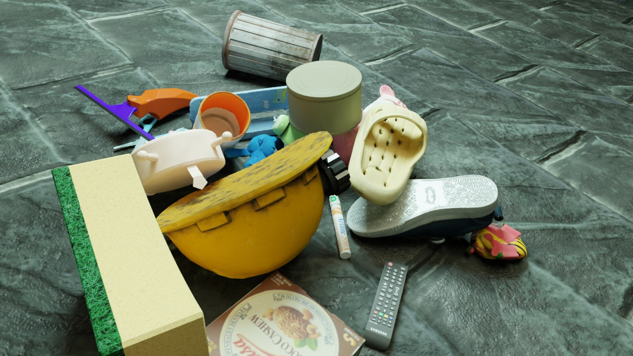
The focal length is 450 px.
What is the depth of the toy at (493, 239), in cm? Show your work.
Edge pixels: (467, 248), (527, 250)
True size across the view ≈ 9.4 cm
Apparent size = √((527 - 467)² + (250 - 248)²) = 60 px
Distance from the camera = focal length · true size / apparent size = 450 · 9.4 / 60 = 70.5 cm
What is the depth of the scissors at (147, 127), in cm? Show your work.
Edge pixels: (114, 151), (181, 127)
True size across the view ≈ 12.8 cm
Apparent size = √((181 - 114)² + (151 - 127)²) = 71 px
Distance from the camera = focal length · true size / apparent size = 450 · 12.8 / 71 = 81.1 cm
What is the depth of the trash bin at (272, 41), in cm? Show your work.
Edge pixels: (224, 31), (319, 59)
True size across the view ≈ 21.9 cm
Apparent size = √((319 - 224)² + (59 - 31)²) = 99 px
Distance from the camera = focal length · true size / apparent size = 450 · 21.9 / 99 = 99.5 cm
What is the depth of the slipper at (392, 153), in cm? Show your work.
Edge pixels: (406, 108), (365, 199)
True size across the view ≈ 15.6 cm
Apparent size = √((406 - 365)² + (199 - 108)²) = 100 px
Distance from the camera = focal length · true size / apparent size = 450 · 15.6 / 100 = 70.2 cm
